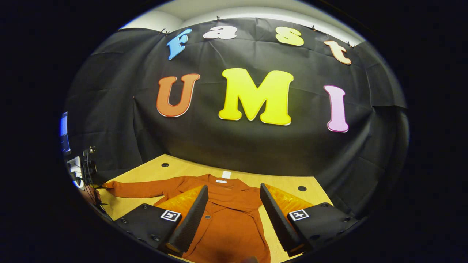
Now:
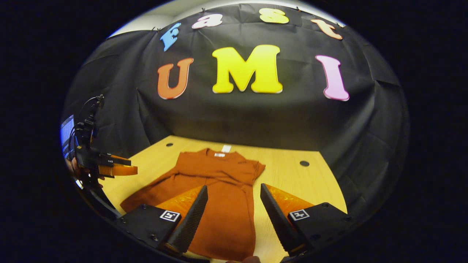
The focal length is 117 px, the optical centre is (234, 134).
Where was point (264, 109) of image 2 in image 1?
[269, 139]
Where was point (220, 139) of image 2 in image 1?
[219, 165]
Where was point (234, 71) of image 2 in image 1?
[244, 97]
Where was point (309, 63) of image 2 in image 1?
[318, 94]
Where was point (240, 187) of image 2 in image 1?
[247, 214]
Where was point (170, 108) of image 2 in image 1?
[169, 127]
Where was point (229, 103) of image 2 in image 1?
[235, 132]
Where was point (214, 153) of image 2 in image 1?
[216, 180]
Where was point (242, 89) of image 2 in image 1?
[250, 118]
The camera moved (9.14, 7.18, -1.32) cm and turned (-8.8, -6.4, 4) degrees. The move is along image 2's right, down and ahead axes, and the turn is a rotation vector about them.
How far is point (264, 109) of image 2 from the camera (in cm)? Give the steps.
Same point in image 1: (269, 139)
Lens distortion: too large to triangulate
Estimated depth ≈ 55.6 cm
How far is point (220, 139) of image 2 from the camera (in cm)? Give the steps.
Same point in image 1: (219, 165)
Lens distortion: too large to triangulate
Estimated depth ≈ 75.2 cm
